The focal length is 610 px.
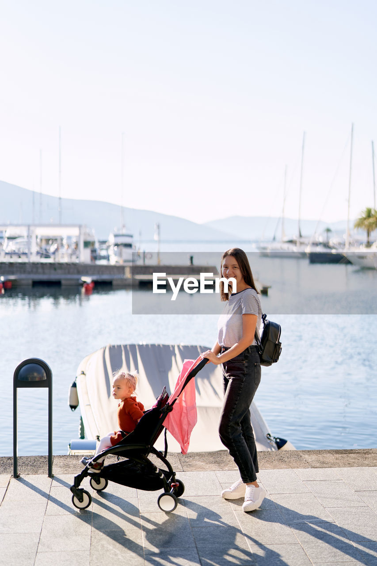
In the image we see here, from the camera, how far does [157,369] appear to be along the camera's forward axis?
10828mm

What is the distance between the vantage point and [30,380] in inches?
180

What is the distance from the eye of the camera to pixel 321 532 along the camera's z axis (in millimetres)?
3904

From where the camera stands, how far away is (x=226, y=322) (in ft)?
14.4

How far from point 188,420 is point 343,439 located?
944 centimetres

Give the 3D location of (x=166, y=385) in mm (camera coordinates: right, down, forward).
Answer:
(-372, 1764, 10523)

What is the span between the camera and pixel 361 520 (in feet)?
13.4

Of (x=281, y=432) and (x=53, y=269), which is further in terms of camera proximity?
(x=53, y=269)

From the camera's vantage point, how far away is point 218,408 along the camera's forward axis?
372 inches

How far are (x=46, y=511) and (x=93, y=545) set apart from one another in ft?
1.95

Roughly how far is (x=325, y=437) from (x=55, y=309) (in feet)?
86.5

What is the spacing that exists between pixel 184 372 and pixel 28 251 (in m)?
48.8

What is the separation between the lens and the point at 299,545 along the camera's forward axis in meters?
3.74

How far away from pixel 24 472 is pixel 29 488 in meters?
0.36

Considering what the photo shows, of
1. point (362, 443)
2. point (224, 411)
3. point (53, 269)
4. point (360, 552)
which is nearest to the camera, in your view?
point (360, 552)

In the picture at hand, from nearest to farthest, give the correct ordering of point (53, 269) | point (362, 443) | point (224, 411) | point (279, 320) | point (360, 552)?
point (360, 552)
point (224, 411)
point (362, 443)
point (279, 320)
point (53, 269)

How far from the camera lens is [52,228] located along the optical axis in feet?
174

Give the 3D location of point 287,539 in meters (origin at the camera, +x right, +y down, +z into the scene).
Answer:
(0.62, 1.60, 3.81)

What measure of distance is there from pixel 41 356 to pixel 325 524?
780 inches

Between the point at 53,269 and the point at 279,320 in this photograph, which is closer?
the point at 279,320

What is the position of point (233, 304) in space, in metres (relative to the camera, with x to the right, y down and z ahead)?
(0.32, 0.16, 4.38)

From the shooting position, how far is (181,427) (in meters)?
4.43

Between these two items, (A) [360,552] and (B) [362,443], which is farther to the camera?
(B) [362,443]
